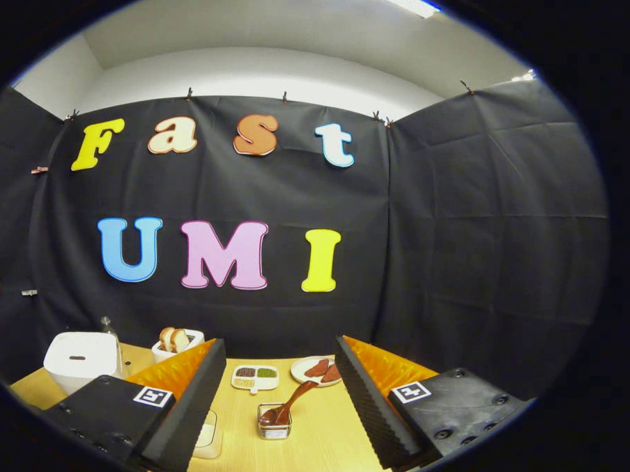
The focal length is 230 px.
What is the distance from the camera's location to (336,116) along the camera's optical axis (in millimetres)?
1175

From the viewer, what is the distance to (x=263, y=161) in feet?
3.139

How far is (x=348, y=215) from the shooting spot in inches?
41.49

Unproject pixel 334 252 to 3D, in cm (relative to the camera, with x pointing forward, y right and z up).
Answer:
(99.8, 9.0, -8.2)

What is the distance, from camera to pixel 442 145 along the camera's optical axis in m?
0.885

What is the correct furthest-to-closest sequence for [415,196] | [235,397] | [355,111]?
[355,111]
[415,196]
[235,397]

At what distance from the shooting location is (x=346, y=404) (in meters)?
0.470

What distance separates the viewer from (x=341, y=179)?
108.3 cm

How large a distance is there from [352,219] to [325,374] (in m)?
0.763

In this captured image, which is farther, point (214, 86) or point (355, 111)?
point (355, 111)

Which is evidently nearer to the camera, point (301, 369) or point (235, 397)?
point (235, 397)

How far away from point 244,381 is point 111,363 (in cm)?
42.2

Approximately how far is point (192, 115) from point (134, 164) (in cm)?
40.6

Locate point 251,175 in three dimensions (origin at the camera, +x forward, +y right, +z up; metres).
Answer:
(0.917, -0.267, 0.301)

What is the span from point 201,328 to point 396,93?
2360mm

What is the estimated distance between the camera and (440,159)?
902 millimetres

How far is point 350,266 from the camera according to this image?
39.95 inches
